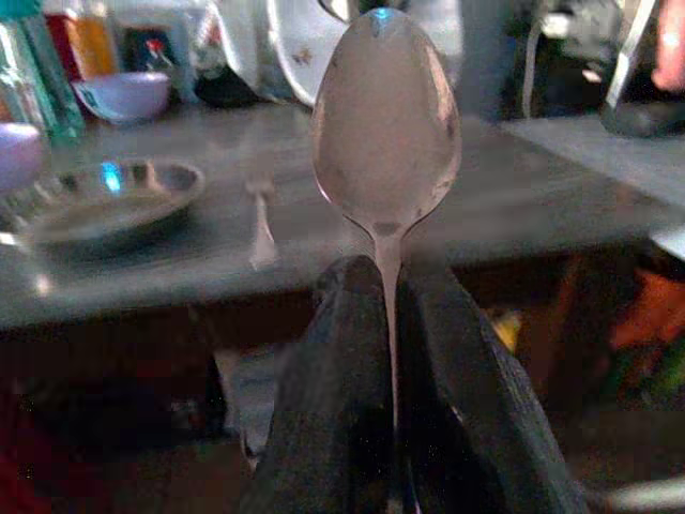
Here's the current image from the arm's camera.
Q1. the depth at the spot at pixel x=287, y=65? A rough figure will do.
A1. 25 inches

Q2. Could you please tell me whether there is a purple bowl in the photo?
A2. Yes, there is.

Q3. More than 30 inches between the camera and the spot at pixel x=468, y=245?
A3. No

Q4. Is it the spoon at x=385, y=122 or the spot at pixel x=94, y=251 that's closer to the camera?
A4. The spoon at x=385, y=122

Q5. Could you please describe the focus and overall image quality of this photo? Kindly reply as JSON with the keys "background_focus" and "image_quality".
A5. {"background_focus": "blurry", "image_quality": "grainy and soft"}

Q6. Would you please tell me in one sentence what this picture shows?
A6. A spoon is held upright between the dark jaws of a gripper, in front of a grey counter with a fork, a shallow metal dish and bowls on it.

